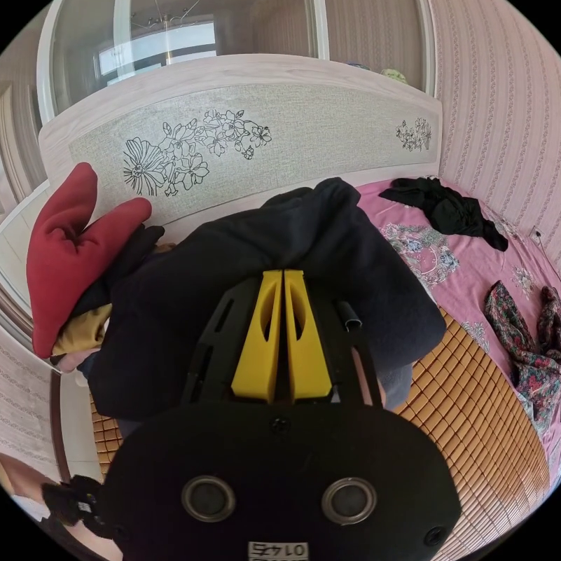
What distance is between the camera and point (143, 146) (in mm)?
346

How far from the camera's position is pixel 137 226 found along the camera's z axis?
10.69 inches

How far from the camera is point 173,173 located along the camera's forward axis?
0.43 m

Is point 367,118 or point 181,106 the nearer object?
point 181,106

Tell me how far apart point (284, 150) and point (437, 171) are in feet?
3.99

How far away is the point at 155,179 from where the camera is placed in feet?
1.36

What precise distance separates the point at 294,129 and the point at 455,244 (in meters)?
0.70

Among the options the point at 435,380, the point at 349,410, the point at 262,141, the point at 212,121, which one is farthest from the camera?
the point at 262,141

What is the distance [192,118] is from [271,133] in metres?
0.23

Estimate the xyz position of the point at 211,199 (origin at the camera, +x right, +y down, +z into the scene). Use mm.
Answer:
(-204, -235, 529)

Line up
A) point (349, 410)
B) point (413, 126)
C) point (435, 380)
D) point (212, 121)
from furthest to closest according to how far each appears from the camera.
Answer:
point (413, 126) > point (212, 121) > point (435, 380) > point (349, 410)

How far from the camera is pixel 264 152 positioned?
19.87 inches

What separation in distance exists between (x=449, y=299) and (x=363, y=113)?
2.327 ft

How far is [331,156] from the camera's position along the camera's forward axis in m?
0.61

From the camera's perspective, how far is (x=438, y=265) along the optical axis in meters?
0.49

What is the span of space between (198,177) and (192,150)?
0.252ft

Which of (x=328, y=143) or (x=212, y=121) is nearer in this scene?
(x=212, y=121)

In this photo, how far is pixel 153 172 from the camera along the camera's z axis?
40.2cm

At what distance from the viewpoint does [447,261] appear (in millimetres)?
499

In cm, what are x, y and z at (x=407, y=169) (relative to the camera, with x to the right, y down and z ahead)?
(69.1, -58.9, 82.6)

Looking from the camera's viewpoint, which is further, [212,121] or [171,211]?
[171,211]

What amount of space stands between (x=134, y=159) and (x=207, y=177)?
20.9 centimetres

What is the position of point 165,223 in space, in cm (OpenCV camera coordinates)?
(-33.7, -16.2, 50.3)
